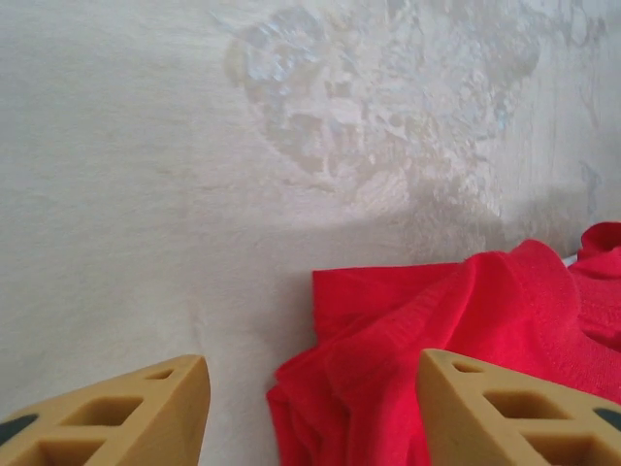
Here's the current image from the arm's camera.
How much farther from the camera is the surface at <532, 174> than the surface at <73, 83>? I need it in cm.
12.8 centimeters.
How far from the surface at <255, 427> is the surface at <88, 19>? I need it in cm.
14.5 centimeters.
Compute the depth of the surface at <88, 19> in camera coordinates. I need it in cm.
12.1 centimeters.
Determine whether the surface at <385, 260> is positioned farther from the camera than the surface at <78, 52>.
Yep.
Looking at this photo, what's the depth of the surface at <255, 427>? I need it in cm.
12.8 centimeters.
